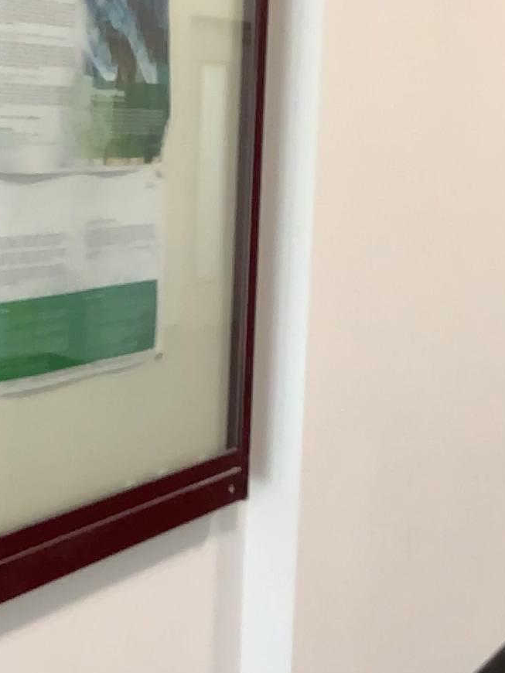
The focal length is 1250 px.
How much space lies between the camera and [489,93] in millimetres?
2782

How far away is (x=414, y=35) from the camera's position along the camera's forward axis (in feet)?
7.87

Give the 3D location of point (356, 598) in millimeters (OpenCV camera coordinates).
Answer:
(206, 522, 2510)

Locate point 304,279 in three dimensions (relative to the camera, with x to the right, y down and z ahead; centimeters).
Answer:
(9, -10, 215)

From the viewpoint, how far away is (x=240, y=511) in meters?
2.24

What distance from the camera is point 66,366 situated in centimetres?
178

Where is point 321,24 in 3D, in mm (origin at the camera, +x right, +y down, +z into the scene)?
(115, -523, 2087)

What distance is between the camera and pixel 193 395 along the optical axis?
2061 millimetres

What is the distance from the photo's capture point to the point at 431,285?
8.66 feet

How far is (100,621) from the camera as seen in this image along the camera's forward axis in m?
1.96

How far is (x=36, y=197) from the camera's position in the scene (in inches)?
65.7

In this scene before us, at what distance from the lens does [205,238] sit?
2.03m
